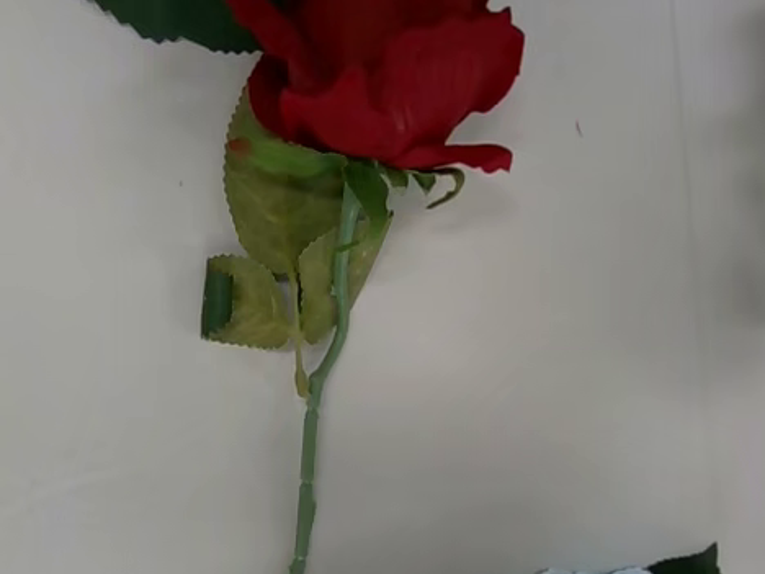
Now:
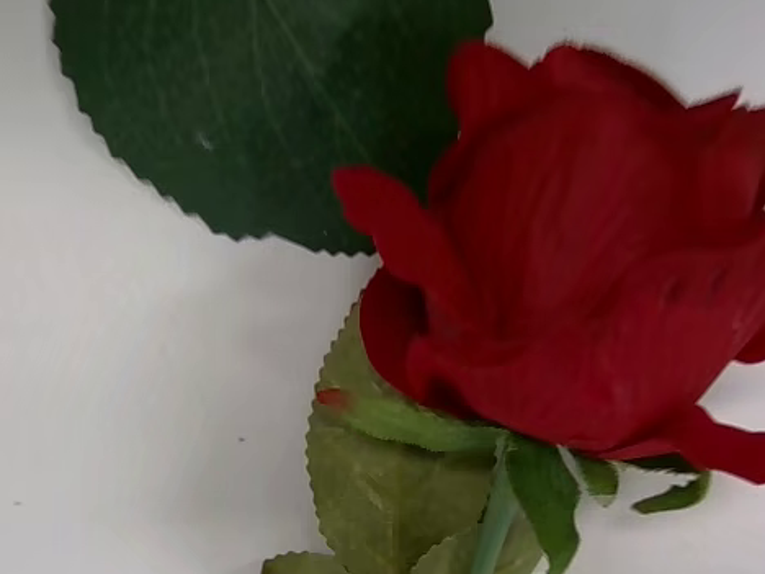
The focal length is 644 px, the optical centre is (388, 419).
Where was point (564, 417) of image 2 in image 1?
[370, 134]
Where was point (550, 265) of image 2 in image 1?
[352, 43]
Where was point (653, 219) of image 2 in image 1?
[402, 15]
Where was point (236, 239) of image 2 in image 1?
[158, 42]
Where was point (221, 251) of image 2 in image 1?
[148, 51]
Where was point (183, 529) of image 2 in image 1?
[151, 246]
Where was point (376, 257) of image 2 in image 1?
[255, 53]
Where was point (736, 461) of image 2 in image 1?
[465, 159]
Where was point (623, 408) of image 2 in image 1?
[400, 126]
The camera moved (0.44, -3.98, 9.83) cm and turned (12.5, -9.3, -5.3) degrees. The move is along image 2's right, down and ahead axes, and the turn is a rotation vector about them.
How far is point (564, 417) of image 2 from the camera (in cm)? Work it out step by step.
In image 1: (370, 134)
Lens distortion: small
With the camera's turn undone = (370, 134) rotated by (-12.5, 9.3, 5.3) degrees = (492, 292)
Parallax in y = 292 - 417 = -125 px
Pixels from centre = 292 - 419 = -127 px
Depth = (focal length * move down - pixels from centre * move ahead) / parallax = (644 * (-3.98) - (-127) * 9.83) / (-125) = (-2563.12 - (-1248.41)) / (-125) = -1314.71 / (-125) = 10.5 cm
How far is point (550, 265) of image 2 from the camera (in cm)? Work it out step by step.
In image 1: (352, 43)
Lens distortion: small
With the camera's turn undone = (352, 43) rotated by (-12.5, 9.3, 5.3) degrees = (481, 214)
Parallax in x = 481 - 550 = -69 px
Pixels from centre = 481 - 388 = 93 px
Depth = (focal length * move right - pixels from centre * move ahead) / parallax = (644 * 0.44 - 93 * 9.83) / (-69) = (283.36 - 914.19) / (-69) = -630.83 / (-69) = 9.1 cm
